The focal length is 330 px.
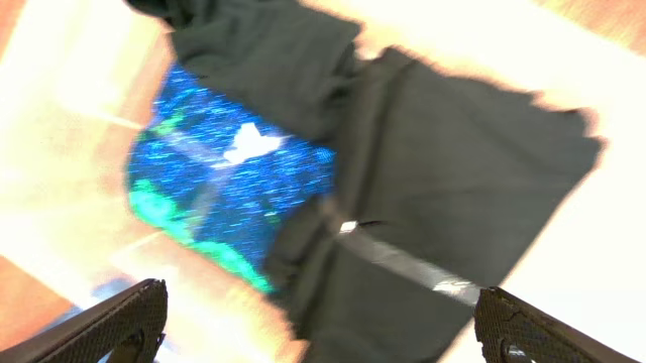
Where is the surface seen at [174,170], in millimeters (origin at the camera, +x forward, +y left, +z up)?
(271, 125, 9)

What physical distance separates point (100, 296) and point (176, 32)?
187 millimetres

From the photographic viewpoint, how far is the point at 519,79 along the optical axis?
28.1 centimetres

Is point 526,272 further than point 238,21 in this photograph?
Yes

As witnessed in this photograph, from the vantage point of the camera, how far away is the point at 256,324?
13.13 inches

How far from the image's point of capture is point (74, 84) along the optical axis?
23.4cm

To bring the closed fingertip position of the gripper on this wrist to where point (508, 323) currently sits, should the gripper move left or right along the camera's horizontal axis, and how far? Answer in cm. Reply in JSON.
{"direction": "right", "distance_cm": 4.6}

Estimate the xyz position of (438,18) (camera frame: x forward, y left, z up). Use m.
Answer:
(0.288, -0.101, 0.145)

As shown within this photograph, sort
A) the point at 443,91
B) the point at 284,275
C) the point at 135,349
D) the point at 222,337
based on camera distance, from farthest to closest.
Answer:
the point at 222,337 → the point at 284,275 → the point at 443,91 → the point at 135,349

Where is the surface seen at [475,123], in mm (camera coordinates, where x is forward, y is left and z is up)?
(226, -105, 41)

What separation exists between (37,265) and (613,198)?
0.437 meters

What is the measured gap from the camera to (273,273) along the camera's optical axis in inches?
10.68

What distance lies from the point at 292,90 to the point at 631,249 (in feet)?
1.019

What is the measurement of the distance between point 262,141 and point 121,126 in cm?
13.5

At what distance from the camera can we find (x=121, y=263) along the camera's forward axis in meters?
0.249

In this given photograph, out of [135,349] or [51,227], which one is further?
[51,227]

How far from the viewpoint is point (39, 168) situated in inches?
9.78

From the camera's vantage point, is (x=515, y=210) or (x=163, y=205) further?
(x=163, y=205)

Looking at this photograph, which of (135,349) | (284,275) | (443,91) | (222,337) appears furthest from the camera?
(222,337)

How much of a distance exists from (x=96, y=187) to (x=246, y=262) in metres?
0.160

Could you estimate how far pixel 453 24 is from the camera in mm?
286

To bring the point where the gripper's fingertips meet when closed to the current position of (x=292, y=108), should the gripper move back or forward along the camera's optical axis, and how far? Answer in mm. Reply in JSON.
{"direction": "forward", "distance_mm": 138}

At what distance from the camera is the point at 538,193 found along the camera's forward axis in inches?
9.31

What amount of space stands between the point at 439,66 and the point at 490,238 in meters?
0.155

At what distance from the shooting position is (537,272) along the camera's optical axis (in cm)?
28.7

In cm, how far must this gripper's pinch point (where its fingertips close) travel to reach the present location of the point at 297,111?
16.3

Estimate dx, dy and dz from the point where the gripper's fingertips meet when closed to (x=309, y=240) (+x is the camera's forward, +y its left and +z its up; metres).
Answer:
(0.161, 0.011, -0.012)
